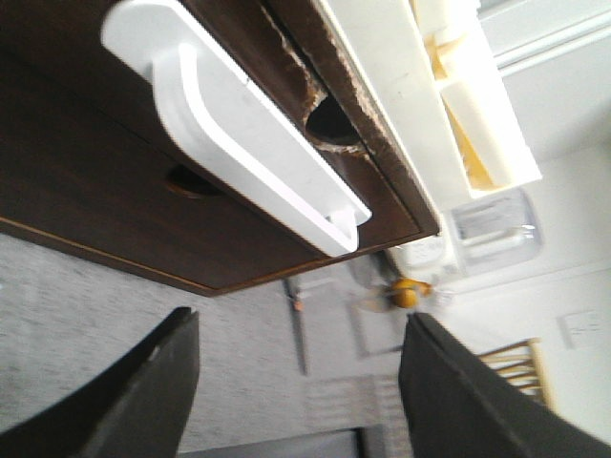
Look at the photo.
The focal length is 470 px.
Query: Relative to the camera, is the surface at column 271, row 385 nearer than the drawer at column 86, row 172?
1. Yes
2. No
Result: 2. No
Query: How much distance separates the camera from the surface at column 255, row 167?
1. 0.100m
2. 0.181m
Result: 2. 0.181m
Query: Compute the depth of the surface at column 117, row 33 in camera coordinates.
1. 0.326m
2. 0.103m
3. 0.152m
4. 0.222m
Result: 3. 0.152m
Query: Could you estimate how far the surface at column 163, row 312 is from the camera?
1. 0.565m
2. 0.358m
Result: 2. 0.358m
